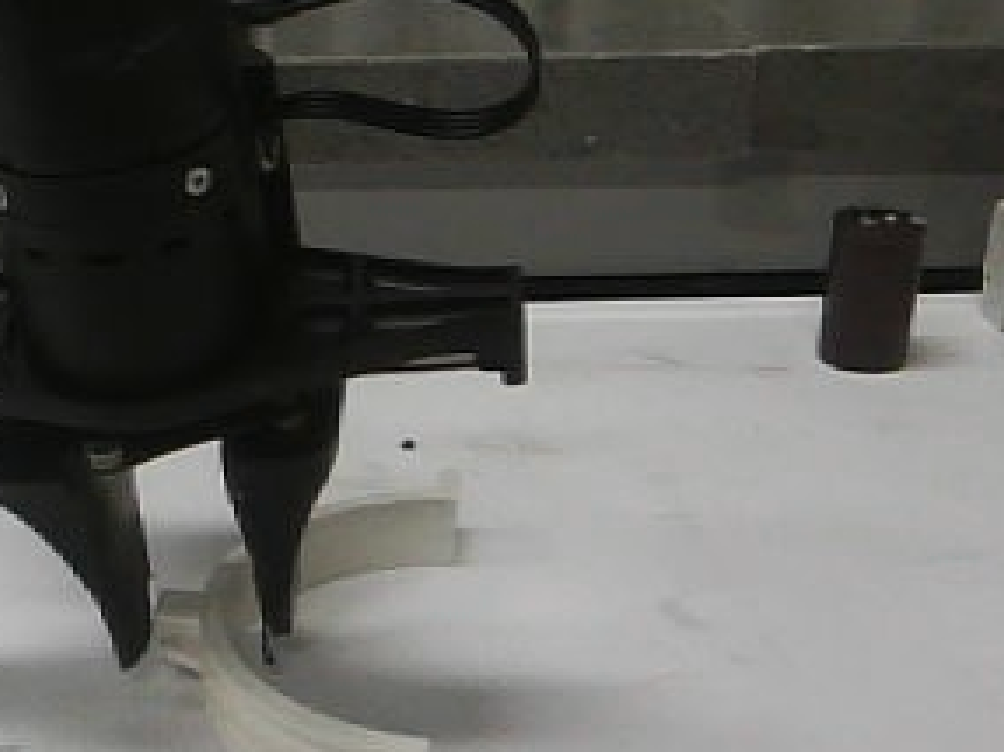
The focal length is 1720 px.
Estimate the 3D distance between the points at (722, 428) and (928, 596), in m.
0.109
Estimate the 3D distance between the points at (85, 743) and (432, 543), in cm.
11.7
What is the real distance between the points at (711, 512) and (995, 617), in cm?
8.5
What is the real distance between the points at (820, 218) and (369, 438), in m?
0.217
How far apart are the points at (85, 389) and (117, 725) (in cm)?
9.8
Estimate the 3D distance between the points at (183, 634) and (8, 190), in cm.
13.4
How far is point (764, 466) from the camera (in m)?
0.533
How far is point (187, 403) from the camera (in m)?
0.353
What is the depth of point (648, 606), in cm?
46.0
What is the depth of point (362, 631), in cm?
45.0
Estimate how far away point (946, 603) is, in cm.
46.0
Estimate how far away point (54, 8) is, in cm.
30.1
